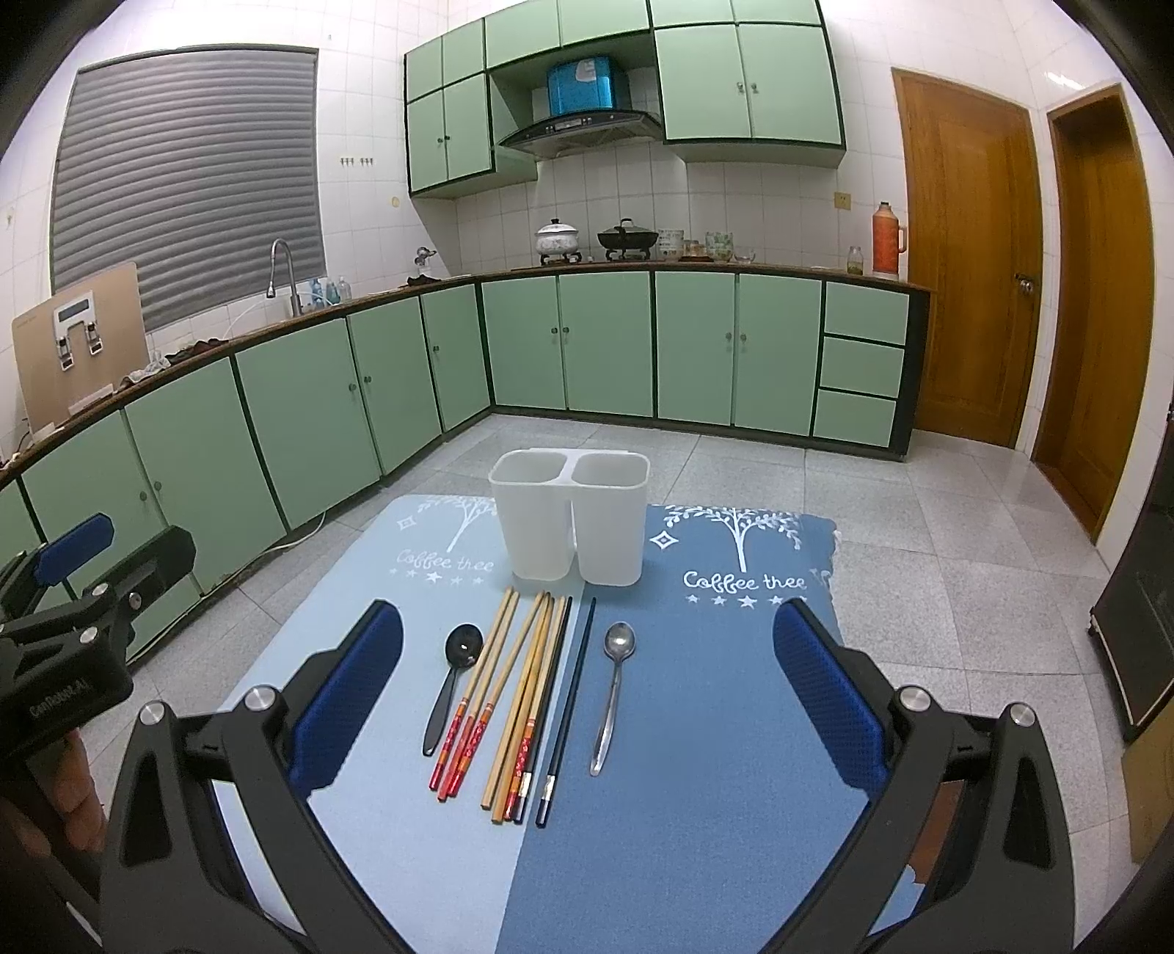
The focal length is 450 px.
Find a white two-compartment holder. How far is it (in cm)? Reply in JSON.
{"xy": [564, 501], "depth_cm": 41.9}
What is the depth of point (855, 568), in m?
1.155
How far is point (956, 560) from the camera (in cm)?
109.5
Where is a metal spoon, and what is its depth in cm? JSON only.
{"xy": [617, 641], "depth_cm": 38.3}
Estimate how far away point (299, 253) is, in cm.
164.3
